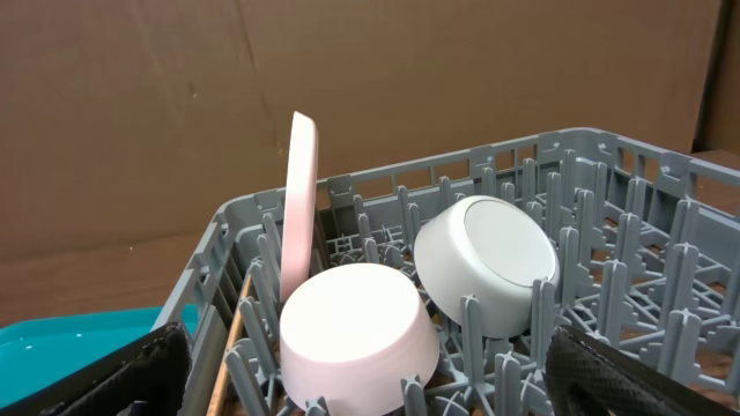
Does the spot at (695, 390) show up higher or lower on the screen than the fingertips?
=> Lower.
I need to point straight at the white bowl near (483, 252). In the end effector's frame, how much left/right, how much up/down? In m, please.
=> Right 0.082 m and down 0.069 m.
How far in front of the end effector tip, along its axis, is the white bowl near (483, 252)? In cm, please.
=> 15.7 cm.
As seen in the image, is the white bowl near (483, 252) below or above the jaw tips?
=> Above.
